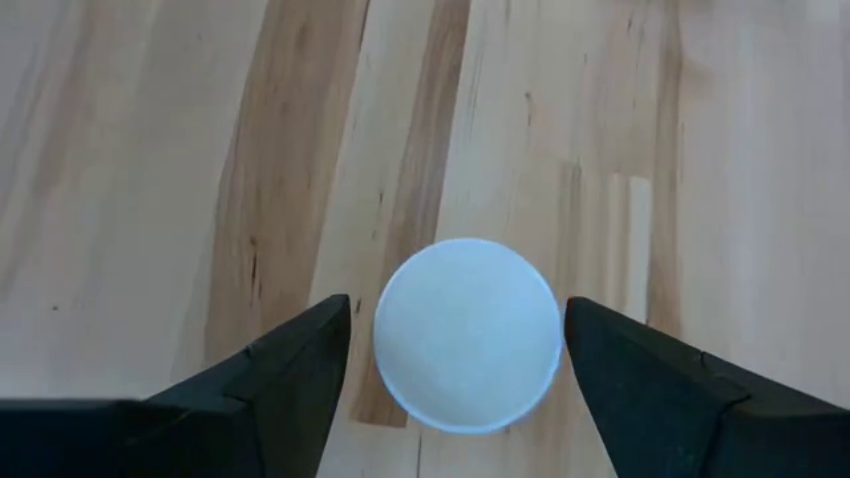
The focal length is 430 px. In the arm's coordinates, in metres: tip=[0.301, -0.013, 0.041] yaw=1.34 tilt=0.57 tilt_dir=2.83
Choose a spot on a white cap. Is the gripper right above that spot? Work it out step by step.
White cap: pixel (464, 336)
Going straight down, the gripper lands at: (467, 317)
Error right in the image: about -0.002 m
Error up in the image: about -0.005 m
Image right, in the arm's axes = (cos(yaw), sin(yaw)) = (cos(1.34), sin(1.34)) = (0.229, 0.973)
Image up, in the arm's axes = (-sin(yaw), cos(yaw)) = (-0.973, 0.229)
Move = error right * image right + error up * image up = -0.002 * (0.229, 0.973) + (-0.005) * (-0.973, 0.229) = (0.004, -0.003) m
New position = tip + move = (0.301, -0.013) + (0.004, -0.003) = (0.305, -0.016) m
Distance to move = sqrt(0.004^2 + (-0.003)^2) = 0.005 m
Lined up (within 0.02 m)? 0.005 < 0.02, so yes
